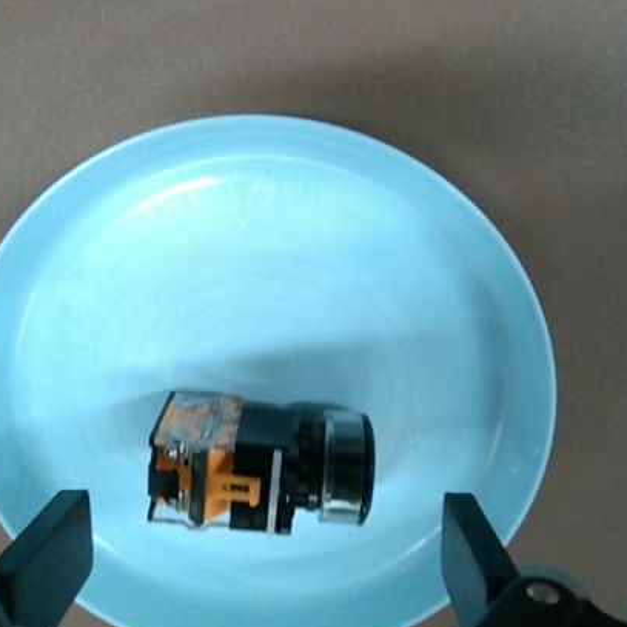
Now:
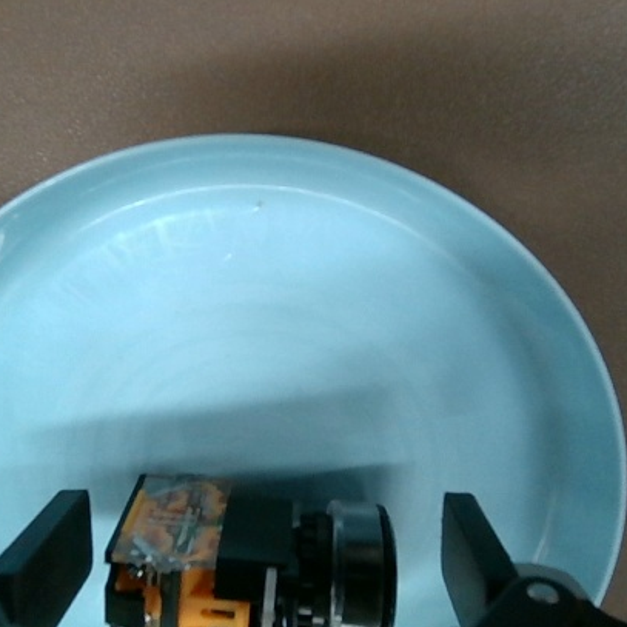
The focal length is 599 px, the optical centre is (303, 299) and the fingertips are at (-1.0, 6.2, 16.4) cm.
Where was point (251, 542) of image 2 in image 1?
[261, 433]
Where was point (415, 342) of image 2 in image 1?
[394, 286]
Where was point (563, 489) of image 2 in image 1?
[507, 418]
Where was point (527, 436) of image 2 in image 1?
[480, 365]
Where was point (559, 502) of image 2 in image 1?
[504, 429]
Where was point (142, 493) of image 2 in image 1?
[173, 403]
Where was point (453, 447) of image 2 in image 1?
[423, 371]
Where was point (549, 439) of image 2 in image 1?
[497, 368]
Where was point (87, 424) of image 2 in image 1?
[126, 353]
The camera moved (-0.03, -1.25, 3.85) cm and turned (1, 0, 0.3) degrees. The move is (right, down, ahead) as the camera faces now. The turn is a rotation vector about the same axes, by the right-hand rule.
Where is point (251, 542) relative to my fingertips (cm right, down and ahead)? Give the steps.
Same point in image 1: (261, 433)
Lens distortion: small
Corrected for the turn = (261, 433) rotated by (-1, 0, -0.3) degrees = (262, 444)
Parallax in y = 444 - 542 = -98 px
Pixels from centre = 444 - 299 = 145 px
Depth = (focal length * move down - pixels from centre * move ahead) / parallax = (599 * (-1.25) - 145 * 3.85) / (-98) = (-748.75 - 558.25) / (-98) = -1307 / (-98) = 13.3 cm
Right of the camera = (x - centre x) * depth / focal length = (251 - 303) * 13.3 / 599 = -1.2 cm
Down from the camera = (y - centre y) * depth / focal length = (542 - 299) * 13.3 / 599 = 5.4 cm
Offset = (right, down, depth) - fingertips = (-1.2, 5.4, 13.3) - (-1.0, 6.2, 16.4) = (-0.2, -0.8, -3.1) cm
Is that point where the fingertips would close? maybe
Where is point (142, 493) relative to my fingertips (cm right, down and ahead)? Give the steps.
Same point in image 1: (173, 403)
Lens distortion: small
Corrected for the turn = (173, 403) rotated by (-1, 0, -0.3) degrees = (173, 414)
Parallax in y = 414 - 493 = -79 px
Pixels from centre = 414 - 299 = 115 px
Depth = (focal length * move down - pixels from centre * move ahead) / parallax = (599 * (-1.25) - 115 * 3.85) / (-79) = (-748.75 - 442.75) / (-79) = -1191.5 / (-79) = 15.1 cm
Right of the camera = (x - centre x) * depth / focal length = (142 - 303) * 15.1 / 599 = -4.1 cm
Down from the camera = (y - centre y) * depth / focal length = (493 - 299) * 15.1 / 599 = 4.9 cm
Offset = (right, down, depth) - fingertips = (-4.1, 4.9, 15.1) - (-1.0, 6.2, 16.4) = (-3.1, -1.3, -1.3) cm
Is that point where the fingertips would close? maybe
